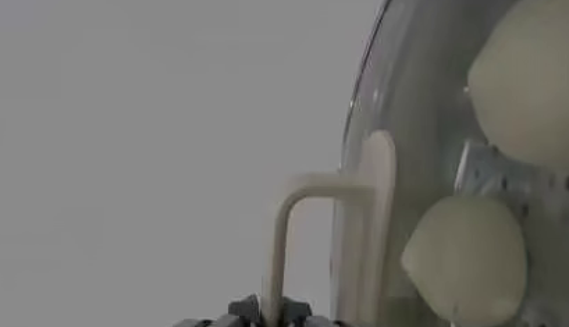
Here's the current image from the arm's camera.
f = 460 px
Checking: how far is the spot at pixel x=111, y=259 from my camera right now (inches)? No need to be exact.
20 in
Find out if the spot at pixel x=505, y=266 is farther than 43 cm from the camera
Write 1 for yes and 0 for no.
0
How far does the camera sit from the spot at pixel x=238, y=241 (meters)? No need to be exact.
0.52 m
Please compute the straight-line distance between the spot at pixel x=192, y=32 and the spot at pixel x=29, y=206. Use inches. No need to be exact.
11 in
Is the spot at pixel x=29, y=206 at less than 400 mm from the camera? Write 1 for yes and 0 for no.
0
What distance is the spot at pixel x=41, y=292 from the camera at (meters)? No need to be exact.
0.52 m
